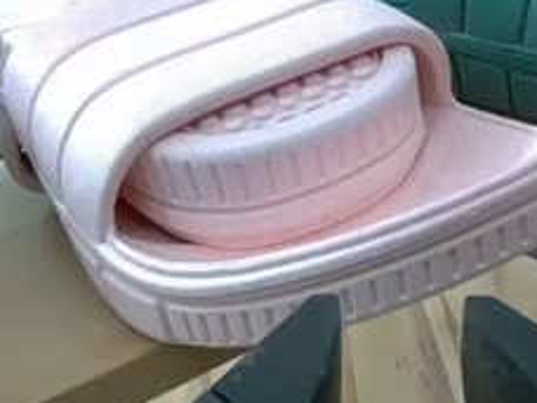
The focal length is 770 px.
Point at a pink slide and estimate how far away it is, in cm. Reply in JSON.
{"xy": [290, 159], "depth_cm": 14.7}
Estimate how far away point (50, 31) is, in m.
0.19
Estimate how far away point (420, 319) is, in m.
0.42
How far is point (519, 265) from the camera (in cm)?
44.1
